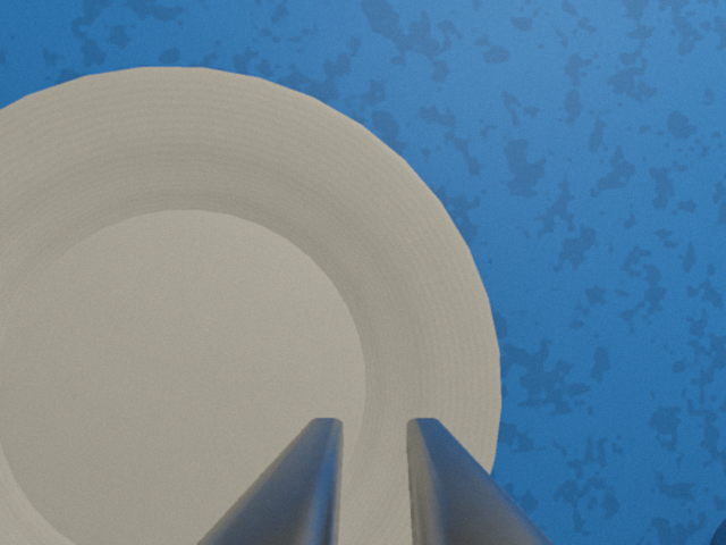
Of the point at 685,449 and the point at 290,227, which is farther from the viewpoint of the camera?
the point at 685,449

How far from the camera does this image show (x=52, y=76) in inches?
9.01

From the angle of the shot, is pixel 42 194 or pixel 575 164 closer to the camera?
pixel 42 194

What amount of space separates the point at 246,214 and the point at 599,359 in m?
0.15

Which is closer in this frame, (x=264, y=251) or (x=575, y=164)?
(x=264, y=251)

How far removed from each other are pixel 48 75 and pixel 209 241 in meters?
0.09

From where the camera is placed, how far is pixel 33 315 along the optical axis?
0.22 metres

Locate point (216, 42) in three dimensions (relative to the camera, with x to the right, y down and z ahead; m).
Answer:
(-0.057, -0.089, 0.237)

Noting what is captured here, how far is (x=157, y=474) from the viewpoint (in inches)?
8.86

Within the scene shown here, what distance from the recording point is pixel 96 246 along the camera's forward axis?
0.738 ft

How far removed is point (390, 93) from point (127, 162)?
0.10 metres

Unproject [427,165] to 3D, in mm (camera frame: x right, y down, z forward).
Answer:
(26, -43, 246)

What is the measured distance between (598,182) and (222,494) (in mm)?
195

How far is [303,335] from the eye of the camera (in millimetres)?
234

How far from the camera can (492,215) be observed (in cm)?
24.9

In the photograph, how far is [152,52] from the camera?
234mm

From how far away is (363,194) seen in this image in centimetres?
23.0
